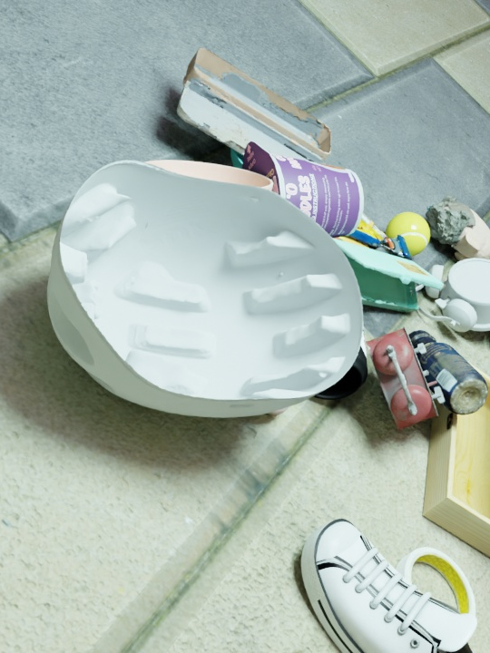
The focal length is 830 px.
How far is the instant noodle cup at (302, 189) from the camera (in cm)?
101.6
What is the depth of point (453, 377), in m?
0.992
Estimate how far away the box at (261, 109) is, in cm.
108.5
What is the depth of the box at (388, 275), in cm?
106.9
